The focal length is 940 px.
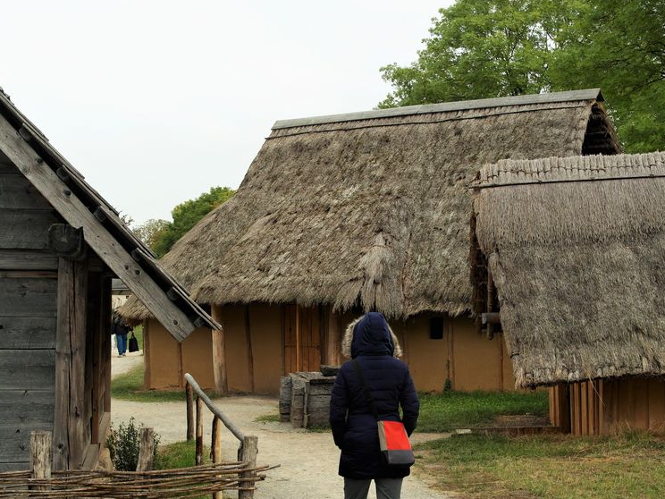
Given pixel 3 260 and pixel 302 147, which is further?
pixel 302 147

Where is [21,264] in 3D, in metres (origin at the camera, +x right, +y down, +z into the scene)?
(-2.15, 0.10, 6.53)

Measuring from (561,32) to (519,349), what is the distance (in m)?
19.1

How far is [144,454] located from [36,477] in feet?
2.06

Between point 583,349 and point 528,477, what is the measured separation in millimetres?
2083

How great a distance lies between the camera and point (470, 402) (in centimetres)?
1564

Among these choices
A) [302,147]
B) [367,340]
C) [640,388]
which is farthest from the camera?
[302,147]

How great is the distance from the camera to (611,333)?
10837mm

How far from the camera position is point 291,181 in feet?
64.9

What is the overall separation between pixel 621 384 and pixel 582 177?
2932 mm

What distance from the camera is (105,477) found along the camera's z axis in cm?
543

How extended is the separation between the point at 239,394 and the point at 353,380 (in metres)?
13.0

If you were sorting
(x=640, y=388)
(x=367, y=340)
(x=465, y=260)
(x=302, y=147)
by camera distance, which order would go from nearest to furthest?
(x=367, y=340) → (x=640, y=388) → (x=465, y=260) → (x=302, y=147)

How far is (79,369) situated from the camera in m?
6.54

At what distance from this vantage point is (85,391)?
24.9 ft

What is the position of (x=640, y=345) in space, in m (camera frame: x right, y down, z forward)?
(3.52, 1.10, 10.68)

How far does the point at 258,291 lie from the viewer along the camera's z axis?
17.1m

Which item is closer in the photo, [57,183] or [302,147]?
[57,183]

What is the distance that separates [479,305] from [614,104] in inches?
472

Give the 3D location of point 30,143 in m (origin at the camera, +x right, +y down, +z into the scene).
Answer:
(-1.92, -0.68, 6.02)

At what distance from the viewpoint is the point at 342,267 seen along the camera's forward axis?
1643cm

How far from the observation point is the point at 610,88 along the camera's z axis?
23.5 m

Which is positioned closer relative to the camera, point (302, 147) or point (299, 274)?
point (299, 274)
